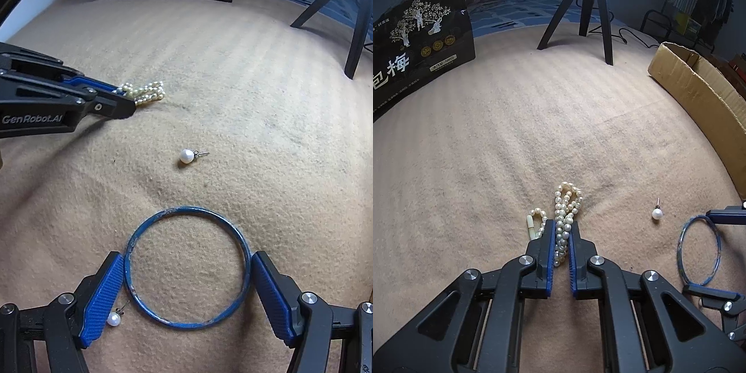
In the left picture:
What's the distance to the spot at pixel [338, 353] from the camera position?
8.5 cm.
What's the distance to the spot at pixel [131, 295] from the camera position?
10.9 cm.
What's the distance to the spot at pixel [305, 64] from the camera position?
19.0 cm.
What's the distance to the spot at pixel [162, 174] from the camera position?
13.8 cm.
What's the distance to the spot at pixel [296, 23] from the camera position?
23.3 cm.
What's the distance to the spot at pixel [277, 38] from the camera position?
21.1 cm.
